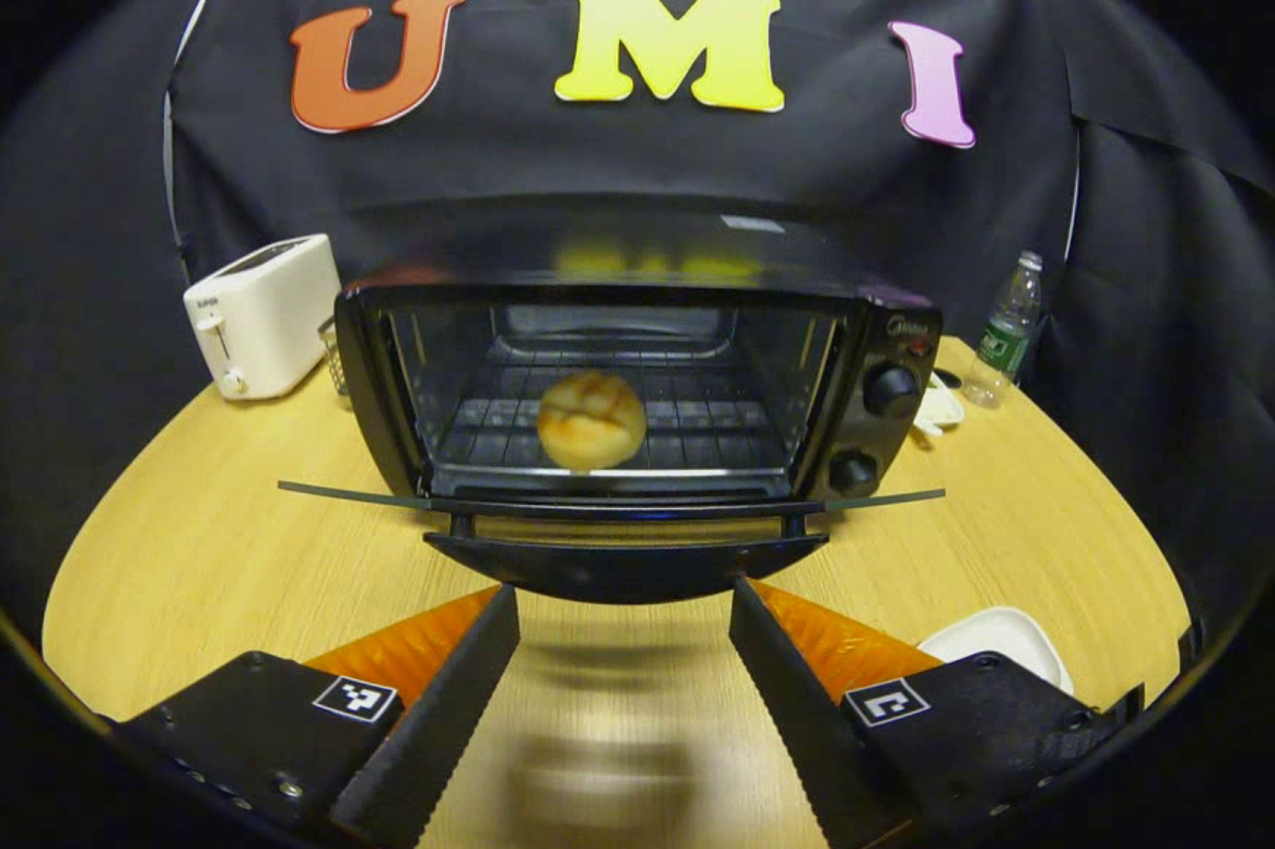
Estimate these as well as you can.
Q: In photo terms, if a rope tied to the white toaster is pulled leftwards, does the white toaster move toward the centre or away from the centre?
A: away from the centre
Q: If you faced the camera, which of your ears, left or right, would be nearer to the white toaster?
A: right
